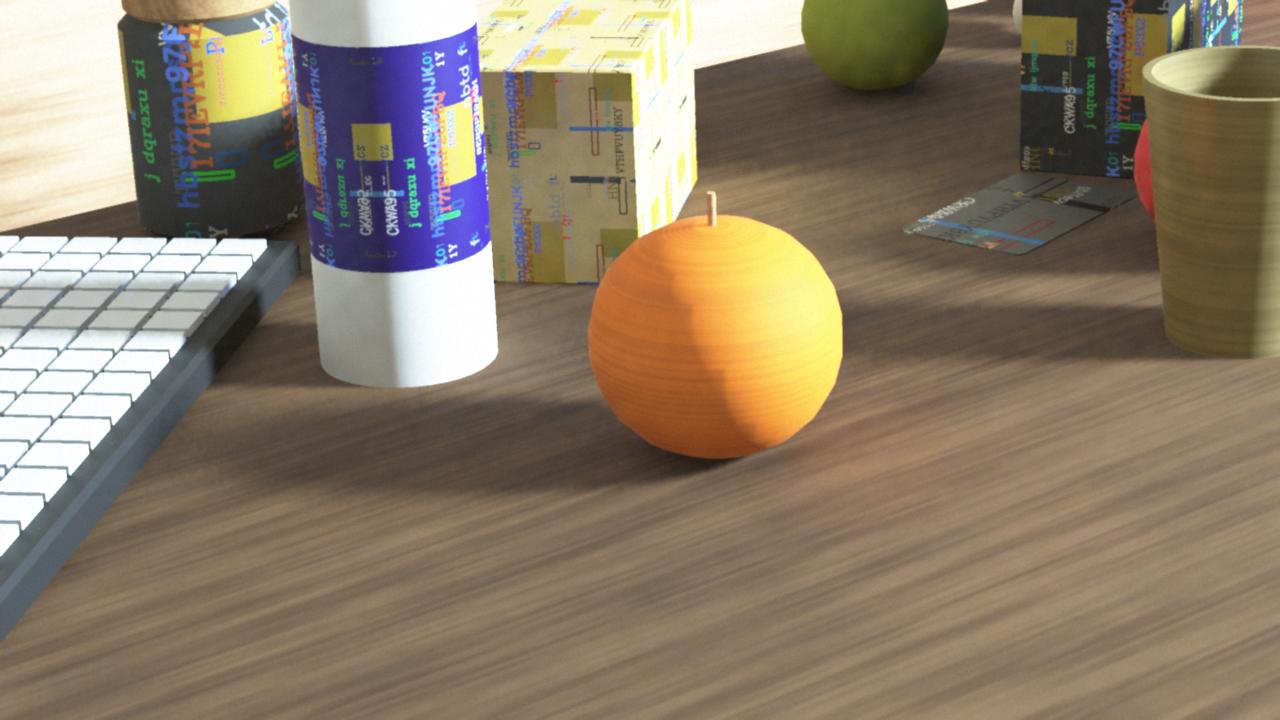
Input: Tell me the distance from the camera to the card at (x=1019, y=213).
Output: 101.0 centimeters
Input: Need depth of the spot at (x=430, y=405) from the camera.
Output: 85.4 centimeters
Input: Can you estimate how far the card at (x=1019, y=213) is from the box at (x=584, y=131)?
Output: 18.3 centimeters
Input: How far back from the lens is the box at (x=584, y=131)?
Output: 93.4 centimeters
Input: what depth is the spot at (x=148, y=485) at
Output: 80.2 centimeters
